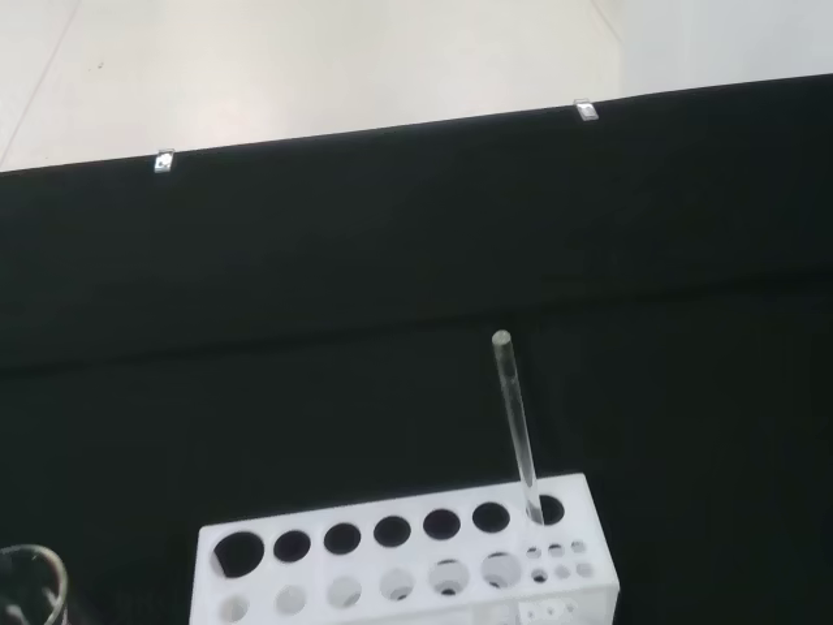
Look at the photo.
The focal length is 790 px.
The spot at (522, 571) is 3.4 inches above the work surface.
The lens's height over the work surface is 19.0 inches.
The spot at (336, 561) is 3.4 inches above the work surface.
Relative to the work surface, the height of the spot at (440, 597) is 3.4 inches.
